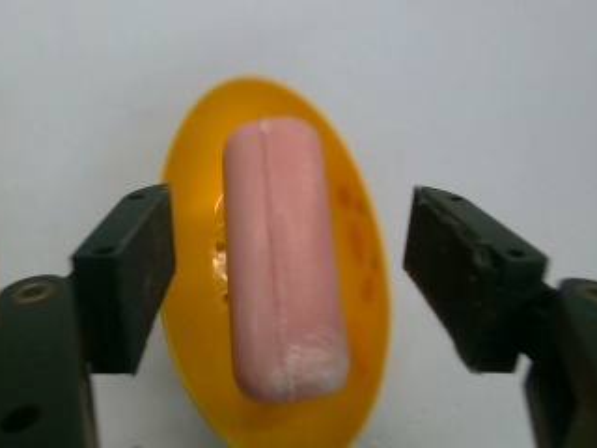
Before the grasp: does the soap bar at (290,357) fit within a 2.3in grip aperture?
yes
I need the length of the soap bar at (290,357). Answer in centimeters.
about 7.5cm
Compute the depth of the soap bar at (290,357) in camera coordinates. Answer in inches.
about 3.7in
